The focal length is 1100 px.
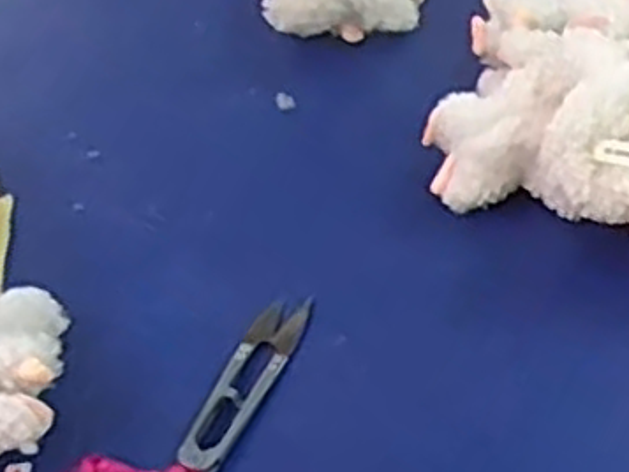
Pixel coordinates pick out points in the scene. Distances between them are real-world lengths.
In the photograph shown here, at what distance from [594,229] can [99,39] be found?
325 millimetres

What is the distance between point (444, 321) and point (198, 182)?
17.6 cm

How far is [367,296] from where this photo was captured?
544mm

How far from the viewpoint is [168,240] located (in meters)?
0.593

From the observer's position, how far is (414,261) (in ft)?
1.817

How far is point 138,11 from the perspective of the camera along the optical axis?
2.338ft

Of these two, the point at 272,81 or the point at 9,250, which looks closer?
the point at 9,250

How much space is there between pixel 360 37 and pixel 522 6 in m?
0.112

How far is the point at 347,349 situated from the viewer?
20.32 inches

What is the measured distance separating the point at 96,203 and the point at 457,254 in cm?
19.5

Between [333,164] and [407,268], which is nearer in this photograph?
[407,268]

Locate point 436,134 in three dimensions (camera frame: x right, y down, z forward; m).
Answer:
(0.064, -0.054, 0.581)

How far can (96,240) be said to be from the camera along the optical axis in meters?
0.598

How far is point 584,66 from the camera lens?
52.2 cm

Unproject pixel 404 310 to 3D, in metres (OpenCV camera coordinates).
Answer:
(0.043, 0.036, 0.529)

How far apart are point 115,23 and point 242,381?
28.6 cm

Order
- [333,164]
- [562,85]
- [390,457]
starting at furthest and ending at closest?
[333,164] > [562,85] > [390,457]

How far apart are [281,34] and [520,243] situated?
0.218 m

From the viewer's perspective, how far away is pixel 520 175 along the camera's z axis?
1.836ft

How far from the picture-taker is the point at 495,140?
0.555 m

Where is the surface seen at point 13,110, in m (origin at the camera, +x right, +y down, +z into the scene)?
(-0.162, -0.069, 0.641)

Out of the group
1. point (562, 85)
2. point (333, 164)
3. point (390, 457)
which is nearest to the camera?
point (390, 457)

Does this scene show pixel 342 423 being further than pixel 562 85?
No
